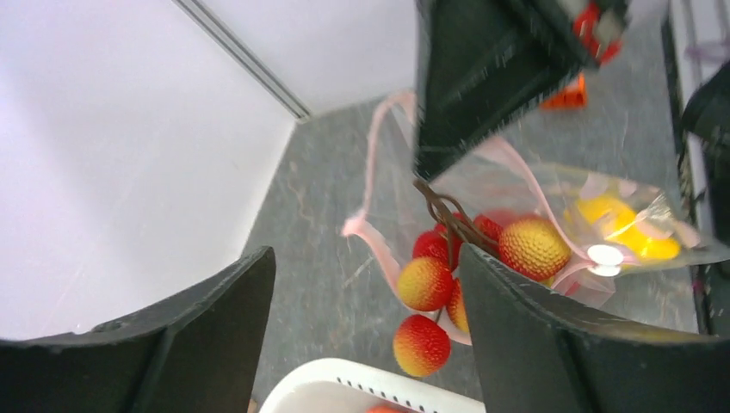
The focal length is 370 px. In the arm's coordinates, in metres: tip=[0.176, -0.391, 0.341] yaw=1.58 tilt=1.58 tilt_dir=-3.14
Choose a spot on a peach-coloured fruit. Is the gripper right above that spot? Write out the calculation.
Peach-coloured fruit: at (432, 354)
Where the gripper would land: (548, 403)
Offset right in the image ~ -0.011 m
Offset up in the image ~ -0.016 m (as if seen from straight overhead; perspective puts the point's pixel above the landing spot)
Image right, in the arm's axes = (cos(yaw), sin(yaw)) = (cos(1.58), sin(1.58)) = (-0.009, 1.000)
Image up, in the arm's axes = (-sin(yaw), cos(yaw)) = (-1.000, -0.009)
Move = offset right * image right + offset up * image up = -0.011 * (-0.009, 1.000) + (-0.016) * (-1.000, -0.009) = (0.016, -0.011) m
Target = tip + move = (0.176, -0.391) + (0.016, -0.011) = (0.192, -0.402) m
Length of the move = sqrt(0.016**2 + (-0.011)**2) = 0.019 m
Lined up (within 0.02 m)? 0.019 < 0.02, so yes
